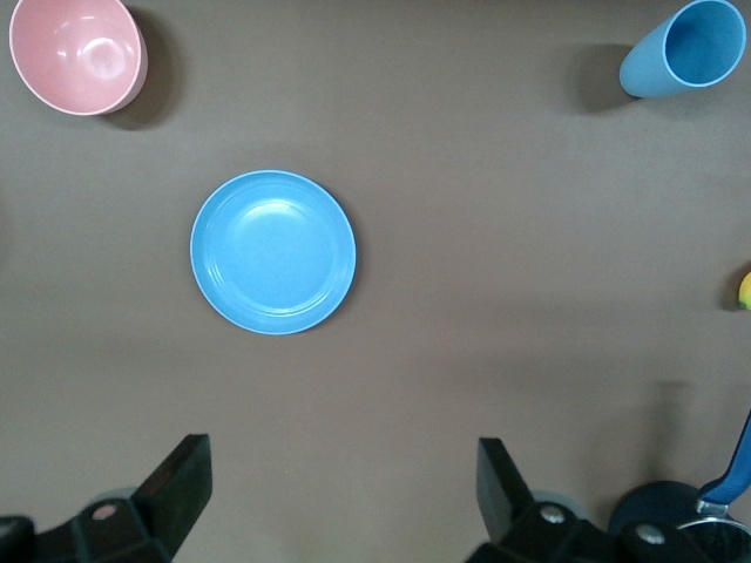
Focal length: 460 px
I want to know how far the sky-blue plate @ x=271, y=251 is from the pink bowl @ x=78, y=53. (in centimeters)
30.7
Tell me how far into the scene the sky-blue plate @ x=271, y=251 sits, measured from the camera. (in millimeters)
559
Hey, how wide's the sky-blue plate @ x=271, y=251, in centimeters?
20.0
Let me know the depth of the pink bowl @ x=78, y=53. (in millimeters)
506
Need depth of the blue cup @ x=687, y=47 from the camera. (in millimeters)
485
